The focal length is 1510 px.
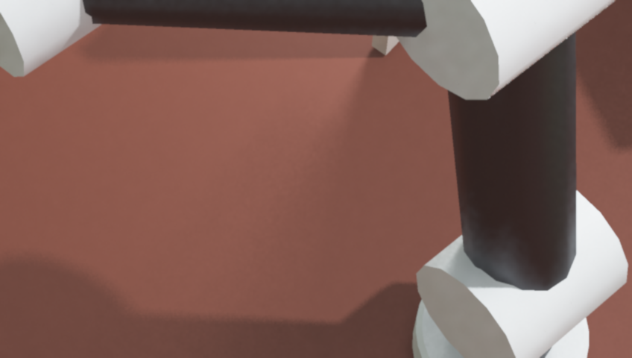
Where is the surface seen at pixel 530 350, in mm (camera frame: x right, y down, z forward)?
(131, 105, 923)

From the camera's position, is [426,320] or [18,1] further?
[426,320]

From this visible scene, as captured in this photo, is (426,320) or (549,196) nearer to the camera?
(549,196)

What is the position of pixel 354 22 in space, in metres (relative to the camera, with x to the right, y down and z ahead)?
(0.019, -0.079, 0.758)

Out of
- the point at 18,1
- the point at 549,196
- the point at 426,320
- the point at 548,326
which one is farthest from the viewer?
the point at 426,320

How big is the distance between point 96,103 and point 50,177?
0.07 meters

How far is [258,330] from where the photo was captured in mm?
1070

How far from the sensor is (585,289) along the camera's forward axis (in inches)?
36.77

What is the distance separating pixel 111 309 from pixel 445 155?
0.28m

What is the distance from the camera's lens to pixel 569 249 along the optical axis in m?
0.91

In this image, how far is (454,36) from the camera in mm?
734

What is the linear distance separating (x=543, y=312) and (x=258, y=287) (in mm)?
246

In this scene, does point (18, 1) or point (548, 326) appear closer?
point (18, 1)

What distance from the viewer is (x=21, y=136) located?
3.738ft

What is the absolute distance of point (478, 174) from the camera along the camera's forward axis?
2.765 feet

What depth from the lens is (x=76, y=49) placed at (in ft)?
3.87

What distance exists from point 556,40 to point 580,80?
1.465ft

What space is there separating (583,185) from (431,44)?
0.41m

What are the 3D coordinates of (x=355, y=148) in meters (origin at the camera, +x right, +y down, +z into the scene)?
(0.030, -0.023, 1.143)

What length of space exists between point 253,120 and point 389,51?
0.12m

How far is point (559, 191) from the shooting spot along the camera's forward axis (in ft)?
2.80

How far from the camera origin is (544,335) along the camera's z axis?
3.033 ft

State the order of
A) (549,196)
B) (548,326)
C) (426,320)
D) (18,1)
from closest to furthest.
(18,1) → (549,196) → (548,326) → (426,320)
